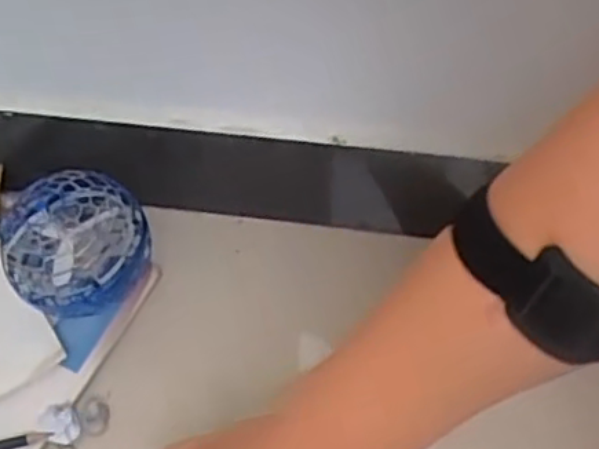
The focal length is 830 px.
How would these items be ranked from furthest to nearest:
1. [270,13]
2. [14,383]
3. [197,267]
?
[197,267], [14,383], [270,13]

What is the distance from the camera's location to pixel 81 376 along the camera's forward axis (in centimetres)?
52.5

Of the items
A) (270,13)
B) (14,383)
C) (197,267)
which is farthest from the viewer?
(197,267)

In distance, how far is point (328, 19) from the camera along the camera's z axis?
465 millimetres

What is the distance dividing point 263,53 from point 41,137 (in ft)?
0.617

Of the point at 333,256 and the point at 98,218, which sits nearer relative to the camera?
the point at 98,218

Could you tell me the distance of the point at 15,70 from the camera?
20.97 inches

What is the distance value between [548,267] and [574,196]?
0.028 meters

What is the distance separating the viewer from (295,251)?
600mm

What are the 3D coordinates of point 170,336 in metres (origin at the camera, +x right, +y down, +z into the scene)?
(-0.087, 0.075, 0.554)

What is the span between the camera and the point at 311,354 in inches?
21.77

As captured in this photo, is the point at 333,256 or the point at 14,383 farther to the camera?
the point at 333,256

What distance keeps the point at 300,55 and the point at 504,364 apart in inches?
9.49

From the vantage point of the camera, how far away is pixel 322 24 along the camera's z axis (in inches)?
18.37

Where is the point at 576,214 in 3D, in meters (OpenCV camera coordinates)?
(0.094, -0.003, 0.283)

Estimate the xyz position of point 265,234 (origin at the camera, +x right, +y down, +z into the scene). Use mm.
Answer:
(-25, 8, 605)

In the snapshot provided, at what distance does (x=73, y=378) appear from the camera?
522mm

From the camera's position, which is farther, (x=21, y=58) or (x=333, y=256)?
(x=333, y=256)

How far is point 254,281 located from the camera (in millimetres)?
582

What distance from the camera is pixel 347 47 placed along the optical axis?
1.627 ft

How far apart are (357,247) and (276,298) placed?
0.237ft

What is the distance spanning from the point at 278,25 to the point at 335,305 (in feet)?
0.662

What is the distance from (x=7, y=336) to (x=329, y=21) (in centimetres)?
28.3
